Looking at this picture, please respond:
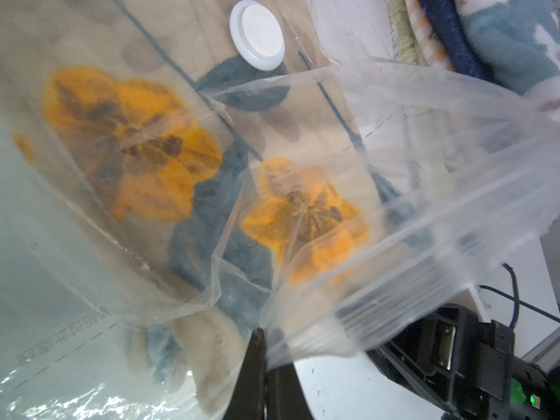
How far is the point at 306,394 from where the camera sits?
0.699 feet

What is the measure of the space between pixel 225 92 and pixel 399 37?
30.0 cm

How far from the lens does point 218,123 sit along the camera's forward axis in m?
0.182

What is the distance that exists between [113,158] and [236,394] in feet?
0.491

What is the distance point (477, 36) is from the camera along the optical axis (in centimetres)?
27.7

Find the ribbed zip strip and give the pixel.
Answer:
(409, 291)

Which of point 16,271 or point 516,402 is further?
point 516,402

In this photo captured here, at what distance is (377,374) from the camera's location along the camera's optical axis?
253mm

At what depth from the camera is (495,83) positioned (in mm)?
303

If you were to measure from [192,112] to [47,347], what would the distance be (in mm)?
169

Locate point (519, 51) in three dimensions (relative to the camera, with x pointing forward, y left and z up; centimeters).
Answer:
(26.2, -25.6, 15.9)

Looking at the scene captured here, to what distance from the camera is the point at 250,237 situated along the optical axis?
0.186 meters

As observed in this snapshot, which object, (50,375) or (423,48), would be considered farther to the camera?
(423,48)

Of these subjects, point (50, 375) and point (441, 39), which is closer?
point (50, 375)

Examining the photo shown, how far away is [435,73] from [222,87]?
0.934 feet

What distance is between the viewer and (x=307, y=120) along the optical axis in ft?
0.752

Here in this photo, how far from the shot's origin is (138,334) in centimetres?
15.7

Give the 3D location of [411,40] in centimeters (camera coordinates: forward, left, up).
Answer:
(33.6, -18.4, 22.3)
